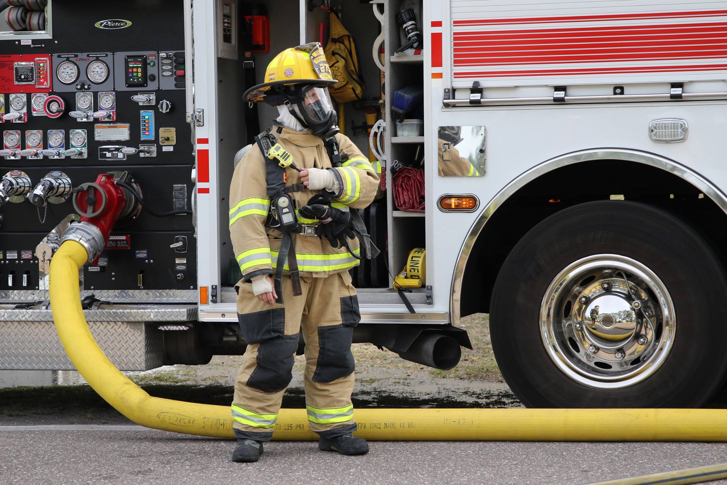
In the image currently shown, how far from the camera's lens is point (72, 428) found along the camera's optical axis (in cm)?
846

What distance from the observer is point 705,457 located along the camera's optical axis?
6.90m

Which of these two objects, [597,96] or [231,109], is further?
[231,109]

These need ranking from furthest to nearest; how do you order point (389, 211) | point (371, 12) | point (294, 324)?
point (371, 12) > point (389, 211) > point (294, 324)

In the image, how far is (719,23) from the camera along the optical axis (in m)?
7.62

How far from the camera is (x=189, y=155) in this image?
1002cm

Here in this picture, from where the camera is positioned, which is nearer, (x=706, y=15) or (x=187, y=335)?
(x=706, y=15)

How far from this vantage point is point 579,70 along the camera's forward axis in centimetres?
793

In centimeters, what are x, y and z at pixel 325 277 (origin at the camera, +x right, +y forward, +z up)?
(-16, 724, -15)

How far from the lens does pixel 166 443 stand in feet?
25.7

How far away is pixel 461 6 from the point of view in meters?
8.11

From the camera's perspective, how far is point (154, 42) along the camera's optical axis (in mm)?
9937

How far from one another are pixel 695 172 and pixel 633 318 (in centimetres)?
75

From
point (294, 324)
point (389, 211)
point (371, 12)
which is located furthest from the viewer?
point (371, 12)

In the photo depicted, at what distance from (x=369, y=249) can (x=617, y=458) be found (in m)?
1.43

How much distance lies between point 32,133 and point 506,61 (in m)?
3.32

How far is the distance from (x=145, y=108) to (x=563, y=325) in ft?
10.3

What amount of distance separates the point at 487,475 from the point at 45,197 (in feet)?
12.3

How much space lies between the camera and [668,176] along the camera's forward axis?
8.28 meters

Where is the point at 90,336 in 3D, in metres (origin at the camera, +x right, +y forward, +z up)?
(-1.38, 8.53, -0.48)

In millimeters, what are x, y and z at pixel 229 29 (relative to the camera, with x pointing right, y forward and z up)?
(-752, 9445, 1189)

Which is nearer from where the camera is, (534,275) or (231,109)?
(534,275)

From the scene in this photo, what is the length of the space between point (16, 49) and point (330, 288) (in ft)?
11.6
